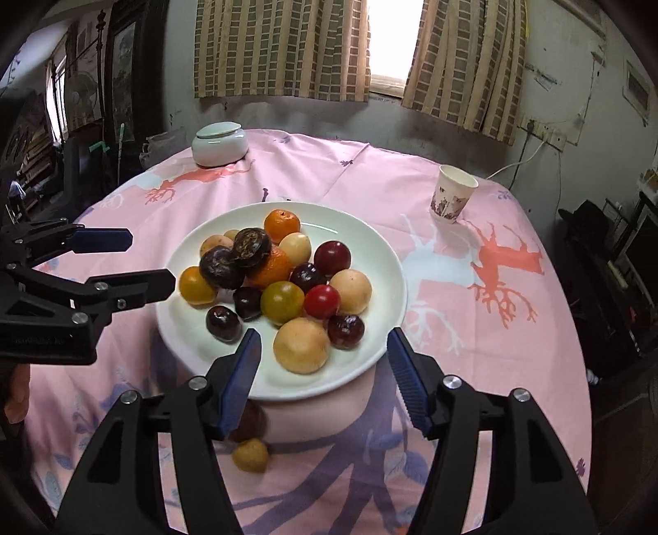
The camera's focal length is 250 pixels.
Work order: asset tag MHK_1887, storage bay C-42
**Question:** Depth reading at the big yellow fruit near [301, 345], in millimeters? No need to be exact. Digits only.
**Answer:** 184

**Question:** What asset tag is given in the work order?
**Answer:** MHK_1887

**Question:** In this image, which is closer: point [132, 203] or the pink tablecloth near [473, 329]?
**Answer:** pink tablecloth near [473, 329]

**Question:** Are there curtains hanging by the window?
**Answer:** Yes, patterned curtains hang by the window.

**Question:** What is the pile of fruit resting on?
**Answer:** A white plate

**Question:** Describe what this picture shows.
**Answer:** Black gripper jaws with dark blue tips reach toward a table with a patterned pink cloth, where there is a plate of assorted fruit, a paper cup and a lidded container, with curtains hanging behind.

